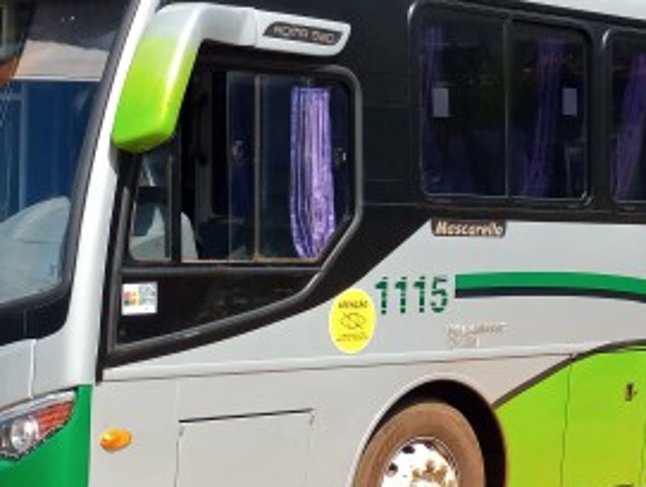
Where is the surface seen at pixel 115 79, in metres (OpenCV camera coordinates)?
(-0.87, -0.69, 7.81)

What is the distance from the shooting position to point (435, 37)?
919 cm

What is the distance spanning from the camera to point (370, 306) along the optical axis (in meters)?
8.74

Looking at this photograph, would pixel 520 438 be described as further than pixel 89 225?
Yes

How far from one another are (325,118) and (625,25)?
2.44 meters

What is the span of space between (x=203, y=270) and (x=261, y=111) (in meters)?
0.80

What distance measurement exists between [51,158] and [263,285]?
112cm

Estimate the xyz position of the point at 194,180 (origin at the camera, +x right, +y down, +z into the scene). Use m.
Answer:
(-0.56, -0.28, 8.08)

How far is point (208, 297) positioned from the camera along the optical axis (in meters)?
8.09

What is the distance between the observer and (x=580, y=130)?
9.93 metres

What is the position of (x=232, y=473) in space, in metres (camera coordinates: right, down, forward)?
(-0.40, 1.02, 8.12)

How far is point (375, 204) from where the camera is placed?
28.8 ft

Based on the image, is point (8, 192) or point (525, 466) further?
point (525, 466)

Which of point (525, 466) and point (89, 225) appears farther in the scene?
point (525, 466)

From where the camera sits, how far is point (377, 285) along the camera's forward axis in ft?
28.8

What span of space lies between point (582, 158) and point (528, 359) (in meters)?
1.19

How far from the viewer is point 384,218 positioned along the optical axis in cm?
882

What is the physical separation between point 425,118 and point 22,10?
6.69 ft

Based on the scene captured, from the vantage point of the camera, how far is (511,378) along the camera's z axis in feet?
31.0

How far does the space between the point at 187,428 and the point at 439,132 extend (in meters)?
2.16

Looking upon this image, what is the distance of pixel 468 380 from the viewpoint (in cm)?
921
